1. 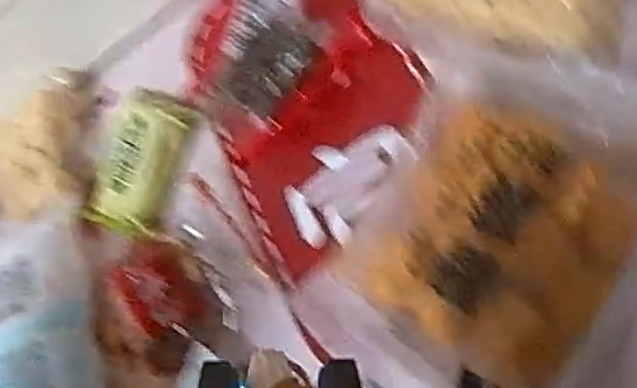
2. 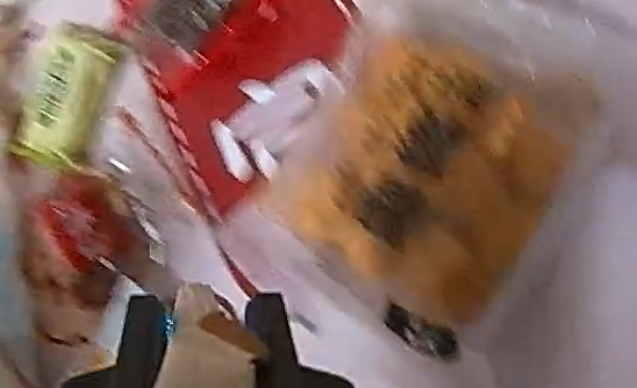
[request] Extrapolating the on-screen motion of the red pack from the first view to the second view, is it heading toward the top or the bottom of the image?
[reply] the top
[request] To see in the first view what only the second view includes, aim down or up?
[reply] down
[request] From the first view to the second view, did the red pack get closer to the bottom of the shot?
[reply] no
